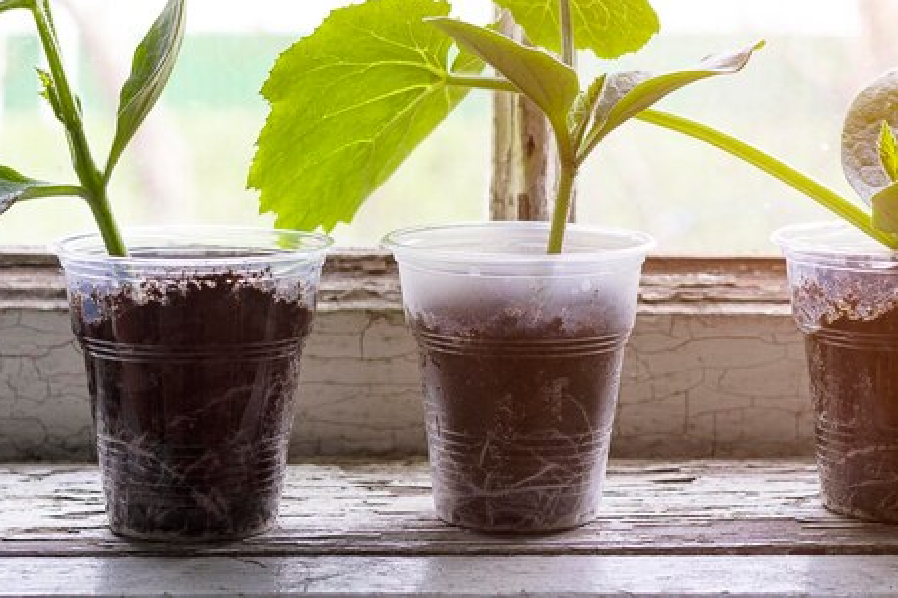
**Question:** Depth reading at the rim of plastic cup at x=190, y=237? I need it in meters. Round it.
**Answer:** About 0.68 meters.

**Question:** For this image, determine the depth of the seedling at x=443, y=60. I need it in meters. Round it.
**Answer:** About 0.65 meters.

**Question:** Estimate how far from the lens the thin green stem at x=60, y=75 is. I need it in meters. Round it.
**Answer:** About 0.62 meters.

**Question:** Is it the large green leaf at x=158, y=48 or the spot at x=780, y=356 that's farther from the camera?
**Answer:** The spot at x=780, y=356.

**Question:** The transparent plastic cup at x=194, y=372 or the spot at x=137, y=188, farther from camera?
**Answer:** The spot at x=137, y=188.

